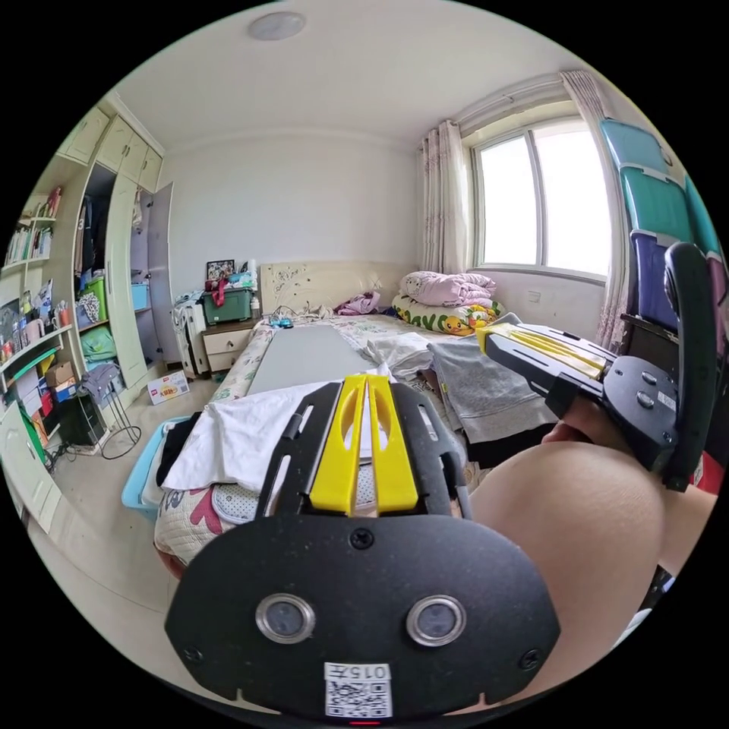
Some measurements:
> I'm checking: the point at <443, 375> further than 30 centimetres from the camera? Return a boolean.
True
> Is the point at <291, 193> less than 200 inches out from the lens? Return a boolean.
True
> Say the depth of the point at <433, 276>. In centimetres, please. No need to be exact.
191
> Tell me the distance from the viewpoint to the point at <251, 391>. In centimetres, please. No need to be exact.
72
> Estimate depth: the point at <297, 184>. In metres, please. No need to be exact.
2.06
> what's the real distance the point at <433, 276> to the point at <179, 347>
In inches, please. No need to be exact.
110
